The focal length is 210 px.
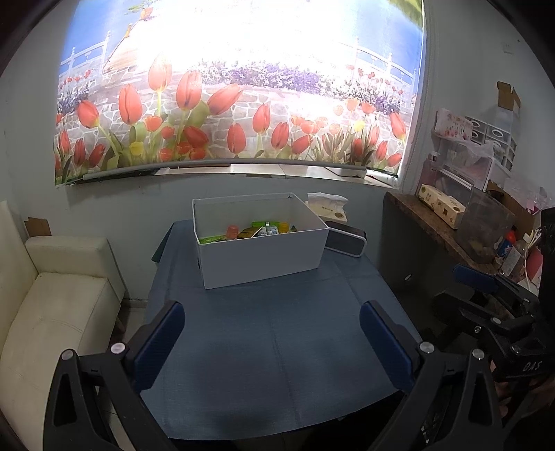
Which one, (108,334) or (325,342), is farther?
(108,334)

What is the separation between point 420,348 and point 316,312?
14.59 inches

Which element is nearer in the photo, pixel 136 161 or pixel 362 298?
pixel 362 298

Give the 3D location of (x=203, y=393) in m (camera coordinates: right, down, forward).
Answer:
(-0.108, 0.237, 0.254)

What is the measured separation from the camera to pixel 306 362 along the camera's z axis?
32.3cm

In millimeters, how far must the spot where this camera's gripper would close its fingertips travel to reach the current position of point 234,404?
250

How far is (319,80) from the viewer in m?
0.546

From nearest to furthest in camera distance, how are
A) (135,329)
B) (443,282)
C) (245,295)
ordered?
(245,295) < (135,329) < (443,282)

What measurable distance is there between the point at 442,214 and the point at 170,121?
3.390ft

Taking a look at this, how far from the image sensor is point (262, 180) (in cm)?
72.9

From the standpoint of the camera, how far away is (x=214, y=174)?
0.687m

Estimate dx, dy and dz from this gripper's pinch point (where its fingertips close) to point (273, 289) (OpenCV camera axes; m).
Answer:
(0.000, 0.075, 0.329)

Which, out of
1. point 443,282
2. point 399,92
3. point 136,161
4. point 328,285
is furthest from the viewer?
point 443,282

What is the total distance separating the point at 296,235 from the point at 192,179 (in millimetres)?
451

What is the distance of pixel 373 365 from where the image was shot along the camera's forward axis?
12.47 inches

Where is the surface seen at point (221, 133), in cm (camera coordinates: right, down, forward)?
(-16.2, -33.2, 59.4)

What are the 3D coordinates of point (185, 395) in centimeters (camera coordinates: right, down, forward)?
(-13.7, 24.0, 24.4)

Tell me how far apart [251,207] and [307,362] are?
42.3 cm

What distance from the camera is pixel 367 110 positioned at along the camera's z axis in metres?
0.645

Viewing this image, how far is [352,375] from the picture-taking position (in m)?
0.302

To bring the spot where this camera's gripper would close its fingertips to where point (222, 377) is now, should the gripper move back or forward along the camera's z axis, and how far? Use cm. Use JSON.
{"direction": "forward", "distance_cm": 15.2}

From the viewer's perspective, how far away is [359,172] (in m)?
0.851

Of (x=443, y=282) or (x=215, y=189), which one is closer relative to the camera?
(x=215, y=189)

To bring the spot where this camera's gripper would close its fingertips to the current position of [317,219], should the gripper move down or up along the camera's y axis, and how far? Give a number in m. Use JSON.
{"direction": "up", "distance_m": 0.085}

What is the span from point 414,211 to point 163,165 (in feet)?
2.971

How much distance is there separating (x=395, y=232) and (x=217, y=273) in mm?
942

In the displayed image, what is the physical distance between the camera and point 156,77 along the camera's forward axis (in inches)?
16.57
